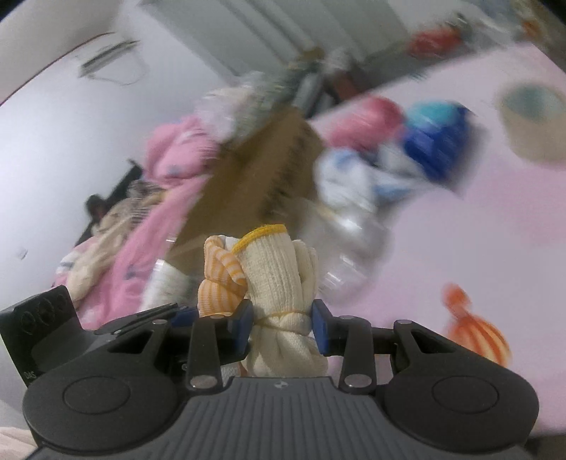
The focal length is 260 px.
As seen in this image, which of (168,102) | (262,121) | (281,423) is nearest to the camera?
(281,423)

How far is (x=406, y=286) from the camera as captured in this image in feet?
0.738

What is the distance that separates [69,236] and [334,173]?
2325mm

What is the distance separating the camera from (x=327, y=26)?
199.3cm

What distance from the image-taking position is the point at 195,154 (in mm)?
801

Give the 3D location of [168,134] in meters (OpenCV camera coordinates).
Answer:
(-0.516, -0.490, 1.053)

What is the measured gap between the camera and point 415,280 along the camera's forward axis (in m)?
0.222

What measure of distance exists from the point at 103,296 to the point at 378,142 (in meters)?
0.752

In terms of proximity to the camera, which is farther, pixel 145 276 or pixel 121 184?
pixel 121 184

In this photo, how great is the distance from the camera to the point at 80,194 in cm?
181.2

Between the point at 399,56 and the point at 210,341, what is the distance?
8.283 feet

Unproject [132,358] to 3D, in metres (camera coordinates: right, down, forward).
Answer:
(-0.040, 0.031, 0.058)

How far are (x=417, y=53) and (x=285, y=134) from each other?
1.912 meters

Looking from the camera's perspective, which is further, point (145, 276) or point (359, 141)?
point (145, 276)

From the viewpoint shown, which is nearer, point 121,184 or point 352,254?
point 352,254

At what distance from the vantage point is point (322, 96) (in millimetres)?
1152

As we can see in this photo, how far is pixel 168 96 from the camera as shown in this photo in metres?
2.556

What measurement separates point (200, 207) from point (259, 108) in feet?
1.648

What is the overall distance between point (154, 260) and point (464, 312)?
630mm

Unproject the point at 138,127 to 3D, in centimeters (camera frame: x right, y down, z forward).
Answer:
(-150.3, -120.2, 227.1)

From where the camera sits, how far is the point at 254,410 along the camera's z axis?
0.047 m

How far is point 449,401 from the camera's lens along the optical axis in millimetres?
43

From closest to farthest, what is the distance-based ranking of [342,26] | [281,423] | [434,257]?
[281,423] < [434,257] < [342,26]
